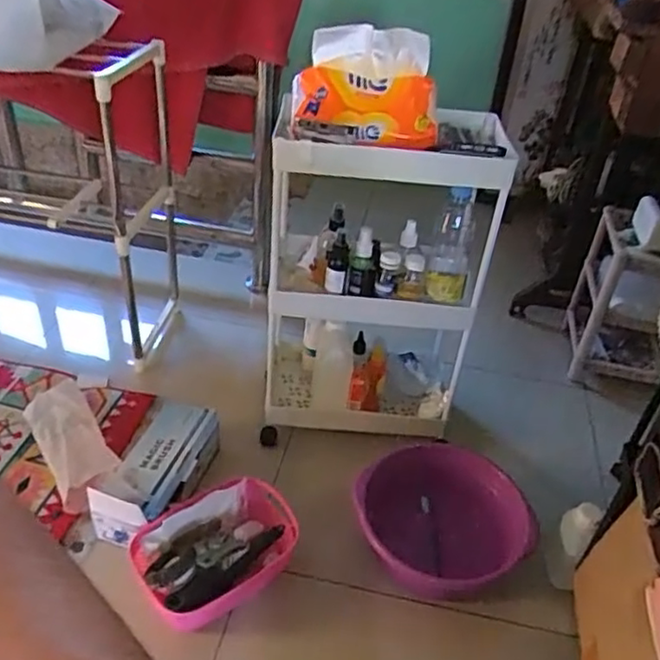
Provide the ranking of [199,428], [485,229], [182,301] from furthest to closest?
[182,301] → [199,428] → [485,229]

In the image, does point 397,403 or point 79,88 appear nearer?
point 397,403

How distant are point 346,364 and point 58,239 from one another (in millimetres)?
1143

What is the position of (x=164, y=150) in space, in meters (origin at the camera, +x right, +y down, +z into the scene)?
(-0.389, -0.422, 1.534)

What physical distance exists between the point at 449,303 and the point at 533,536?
43.2 centimetres

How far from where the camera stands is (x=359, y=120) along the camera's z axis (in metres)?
1.020

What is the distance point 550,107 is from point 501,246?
19.36 inches

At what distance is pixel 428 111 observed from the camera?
0.974m

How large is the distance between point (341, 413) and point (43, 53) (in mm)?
813

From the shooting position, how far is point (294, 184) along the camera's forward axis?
100.76 inches

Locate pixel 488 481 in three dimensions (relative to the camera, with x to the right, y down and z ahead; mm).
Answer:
(283, 271, 1172)

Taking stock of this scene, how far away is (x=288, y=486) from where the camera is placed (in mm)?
1314

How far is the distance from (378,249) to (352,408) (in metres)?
0.337

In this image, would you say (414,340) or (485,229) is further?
(414,340)

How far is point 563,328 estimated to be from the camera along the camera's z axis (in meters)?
1.681

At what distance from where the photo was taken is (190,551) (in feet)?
3.351

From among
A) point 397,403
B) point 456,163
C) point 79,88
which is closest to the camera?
point 456,163

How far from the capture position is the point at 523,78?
2230 millimetres

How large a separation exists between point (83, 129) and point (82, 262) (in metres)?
0.512

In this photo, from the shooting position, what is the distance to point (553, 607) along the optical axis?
3.410 feet

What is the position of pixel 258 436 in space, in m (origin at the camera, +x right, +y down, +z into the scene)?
(-0.145, 0.218, 1.331)

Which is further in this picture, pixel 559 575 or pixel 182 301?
pixel 182 301

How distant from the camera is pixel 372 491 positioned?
1.220 metres
